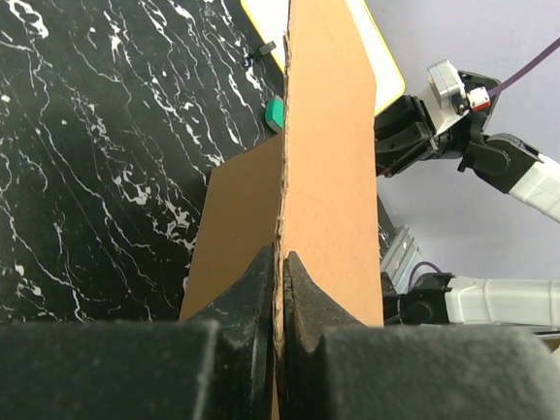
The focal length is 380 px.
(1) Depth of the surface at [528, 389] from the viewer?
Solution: I'd estimate 3.0 cm.
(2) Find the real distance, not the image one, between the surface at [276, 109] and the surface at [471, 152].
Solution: Just about 29.5 cm.
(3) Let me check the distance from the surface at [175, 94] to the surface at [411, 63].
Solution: That's roughly 50.3 cm.
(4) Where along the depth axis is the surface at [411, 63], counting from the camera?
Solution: Looks like 75.6 cm.
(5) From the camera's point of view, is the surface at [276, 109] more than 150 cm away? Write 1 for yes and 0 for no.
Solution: 0
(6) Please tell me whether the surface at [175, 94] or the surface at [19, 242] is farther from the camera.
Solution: The surface at [175, 94] is more distant.
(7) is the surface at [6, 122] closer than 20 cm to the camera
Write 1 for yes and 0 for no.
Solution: 0
